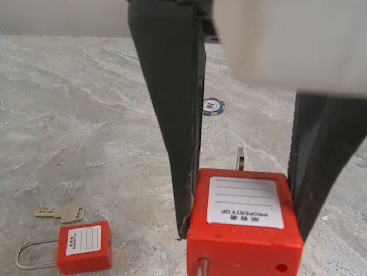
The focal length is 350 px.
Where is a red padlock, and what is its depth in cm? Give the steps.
Position in the image: (245, 234)
Edges: (192, 224), (298, 232)
Size in the image = √((298 − 192)² + (232 − 224)²) = 106 px
Physical size ≈ 3.5 cm
Distance = focal length × physical size ÷ size in the image = 350 × 3.5 ÷ 106 = 11.6 cm
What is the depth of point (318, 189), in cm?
12.0
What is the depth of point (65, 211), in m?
0.37
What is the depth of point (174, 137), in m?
0.12
